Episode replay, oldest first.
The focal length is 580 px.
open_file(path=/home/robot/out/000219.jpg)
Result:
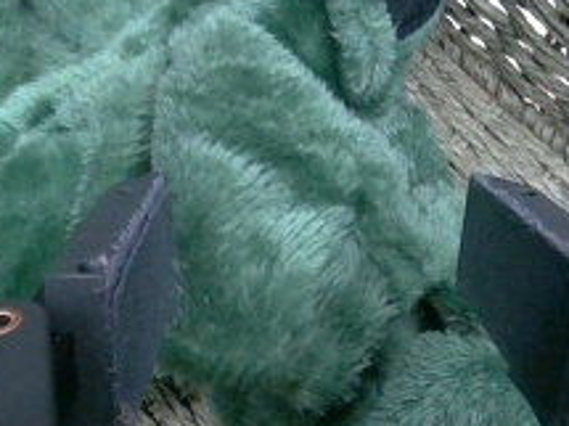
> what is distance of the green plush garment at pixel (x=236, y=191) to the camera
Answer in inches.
4.8 in
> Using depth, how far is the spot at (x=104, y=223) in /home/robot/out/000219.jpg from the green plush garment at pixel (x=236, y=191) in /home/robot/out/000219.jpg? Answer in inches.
1.7 in
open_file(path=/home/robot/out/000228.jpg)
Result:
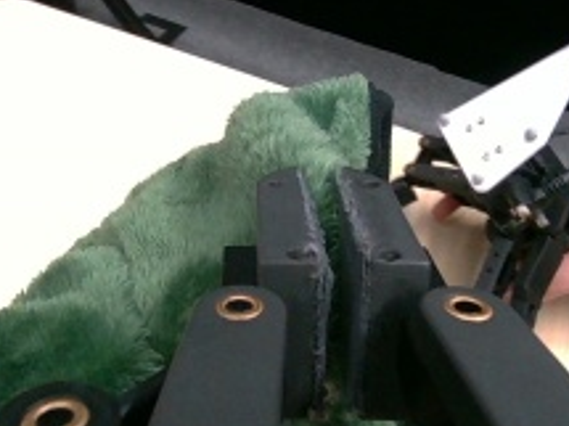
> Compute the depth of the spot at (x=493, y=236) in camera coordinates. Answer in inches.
13.4 in
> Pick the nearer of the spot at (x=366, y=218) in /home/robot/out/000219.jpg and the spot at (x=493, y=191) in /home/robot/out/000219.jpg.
the spot at (x=493, y=191) in /home/robot/out/000219.jpg
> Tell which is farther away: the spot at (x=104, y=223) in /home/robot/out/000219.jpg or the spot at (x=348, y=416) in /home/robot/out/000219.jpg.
the spot at (x=348, y=416) in /home/robot/out/000219.jpg
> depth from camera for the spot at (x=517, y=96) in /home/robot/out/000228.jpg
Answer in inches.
11.7 in
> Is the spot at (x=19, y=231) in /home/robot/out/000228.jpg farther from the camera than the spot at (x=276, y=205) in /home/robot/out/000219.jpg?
yes
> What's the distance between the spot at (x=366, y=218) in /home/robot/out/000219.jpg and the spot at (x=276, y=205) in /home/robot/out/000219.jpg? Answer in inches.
0.8 in
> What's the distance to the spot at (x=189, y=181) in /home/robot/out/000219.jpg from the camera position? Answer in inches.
4.7 in
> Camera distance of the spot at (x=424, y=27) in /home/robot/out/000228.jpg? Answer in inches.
53.3 in
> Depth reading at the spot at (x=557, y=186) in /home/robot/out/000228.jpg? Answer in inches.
11.8 in
